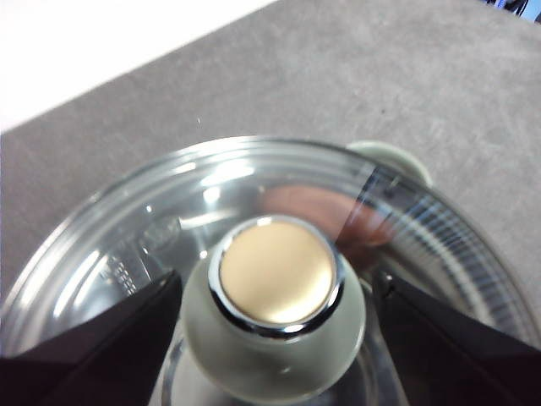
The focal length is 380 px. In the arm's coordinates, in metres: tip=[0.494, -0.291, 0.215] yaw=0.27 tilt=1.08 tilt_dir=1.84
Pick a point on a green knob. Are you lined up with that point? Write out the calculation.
Green knob: pixel (275, 309)
Spot straight below the gripper: (276, 281)
Offset right in the image ≈ -0.001 m
Offset up in the image ≈ -0.010 m
Image right, in the arm's axes = (cos(yaw), sin(yaw)) = (cos(0.27), sin(0.27)) = (0.964, 0.267)
Image up, in the arm's axes = (-sin(yaw), cos(yaw)) = (-0.267, 0.964)
Move = offset right * image right + offset up * image up = -0.001 * (0.964, 0.267) + (-0.010) * (-0.267, 0.964) = (0.002, -0.010) m
Target = tip + move = (0.494, -0.291) + (0.002, -0.010) = (0.496, -0.301) m
Distance to move = sqrt(0.002^2 + (-0.010)^2) = 0.010 m
Lined up (within 0.02 m)? 0.010 < 0.02, so yes
